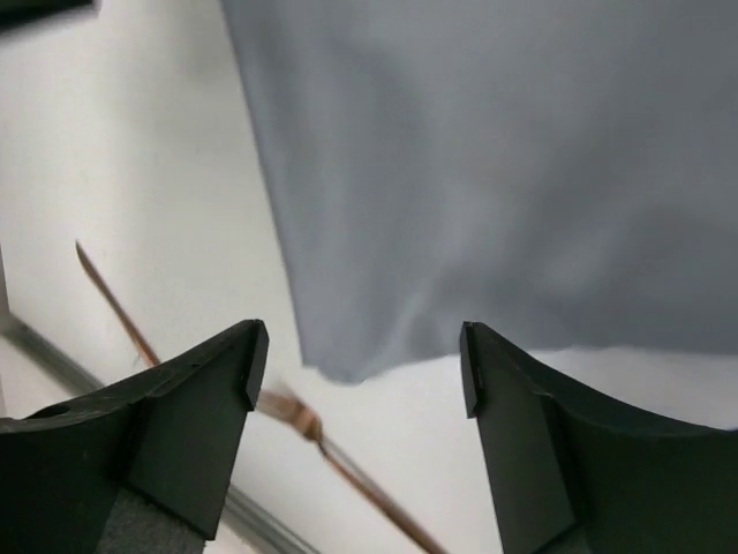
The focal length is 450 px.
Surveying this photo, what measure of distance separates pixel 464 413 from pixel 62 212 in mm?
430

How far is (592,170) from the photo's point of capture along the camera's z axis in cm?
19.7

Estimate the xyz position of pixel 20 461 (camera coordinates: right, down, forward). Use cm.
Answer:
(-4.3, 2.2, 5.3)

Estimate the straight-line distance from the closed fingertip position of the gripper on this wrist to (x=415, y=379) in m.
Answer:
0.138

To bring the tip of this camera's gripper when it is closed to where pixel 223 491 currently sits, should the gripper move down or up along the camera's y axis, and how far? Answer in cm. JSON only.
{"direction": "down", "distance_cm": 3.9}

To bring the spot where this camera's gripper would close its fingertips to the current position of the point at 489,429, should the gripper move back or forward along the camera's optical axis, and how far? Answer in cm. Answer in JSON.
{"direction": "back", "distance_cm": 2.7}

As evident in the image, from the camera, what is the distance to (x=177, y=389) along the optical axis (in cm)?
9.2

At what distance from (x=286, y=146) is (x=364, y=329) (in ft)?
0.403

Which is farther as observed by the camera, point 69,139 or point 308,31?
point 69,139

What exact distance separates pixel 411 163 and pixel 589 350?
129 millimetres

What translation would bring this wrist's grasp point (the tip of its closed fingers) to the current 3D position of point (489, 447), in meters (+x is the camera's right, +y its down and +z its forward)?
(0.036, 0.028, -0.027)

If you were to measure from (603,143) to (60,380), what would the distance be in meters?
0.622

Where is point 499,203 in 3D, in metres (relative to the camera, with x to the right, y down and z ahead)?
(0.059, -0.034, 0.220)

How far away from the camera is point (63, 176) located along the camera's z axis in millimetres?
426

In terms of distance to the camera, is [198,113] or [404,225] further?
[198,113]

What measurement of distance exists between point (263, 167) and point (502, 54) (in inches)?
6.37

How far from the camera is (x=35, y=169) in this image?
450mm

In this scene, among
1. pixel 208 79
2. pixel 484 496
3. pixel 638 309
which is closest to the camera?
pixel 638 309

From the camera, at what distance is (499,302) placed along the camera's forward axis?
0.761 feet

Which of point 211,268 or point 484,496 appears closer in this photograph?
point 484,496

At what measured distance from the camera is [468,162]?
223 mm

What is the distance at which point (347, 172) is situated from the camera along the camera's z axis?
0.259 metres

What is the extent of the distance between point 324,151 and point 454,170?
8.1 cm

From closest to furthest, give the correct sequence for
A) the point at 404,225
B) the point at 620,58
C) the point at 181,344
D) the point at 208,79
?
the point at 620,58 < the point at 404,225 < the point at 208,79 < the point at 181,344

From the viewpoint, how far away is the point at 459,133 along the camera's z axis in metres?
0.222

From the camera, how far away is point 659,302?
197 millimetres

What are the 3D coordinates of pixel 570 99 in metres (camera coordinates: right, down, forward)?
(0.082, -0.075, 0.194)
